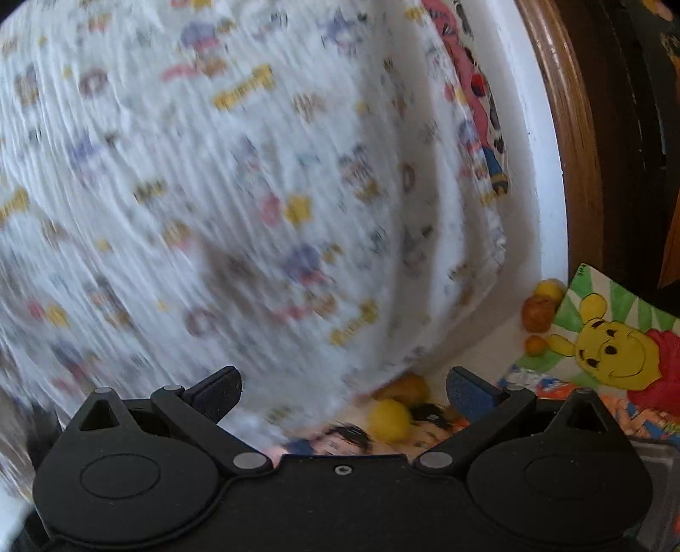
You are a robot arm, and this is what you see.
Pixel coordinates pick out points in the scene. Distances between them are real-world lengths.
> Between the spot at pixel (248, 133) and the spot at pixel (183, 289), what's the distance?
roughly 6.6 inches
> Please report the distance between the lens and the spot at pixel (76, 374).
roughly 10.6 inches
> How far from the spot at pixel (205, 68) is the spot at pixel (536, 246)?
roughly 24.0 inches
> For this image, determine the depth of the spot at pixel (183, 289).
roughly 11.5 inches
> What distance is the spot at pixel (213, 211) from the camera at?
roughly 11.2 inches
